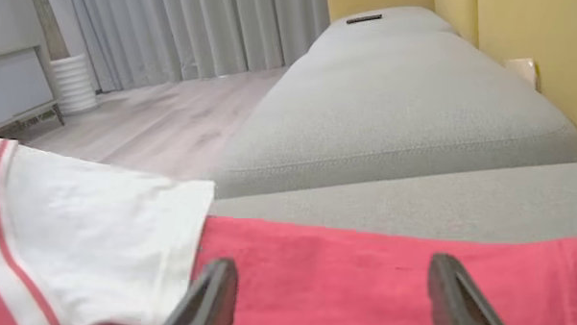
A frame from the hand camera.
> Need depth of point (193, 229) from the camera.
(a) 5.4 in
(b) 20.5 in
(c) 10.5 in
c
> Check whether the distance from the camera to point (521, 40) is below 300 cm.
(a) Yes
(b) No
a
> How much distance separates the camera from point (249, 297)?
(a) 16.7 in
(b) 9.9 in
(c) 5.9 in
b
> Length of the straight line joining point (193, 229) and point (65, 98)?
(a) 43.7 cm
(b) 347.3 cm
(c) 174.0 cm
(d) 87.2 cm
b
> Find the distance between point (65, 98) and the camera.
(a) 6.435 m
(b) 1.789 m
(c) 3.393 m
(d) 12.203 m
c
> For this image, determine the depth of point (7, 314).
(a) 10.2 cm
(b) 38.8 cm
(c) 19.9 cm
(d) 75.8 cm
c
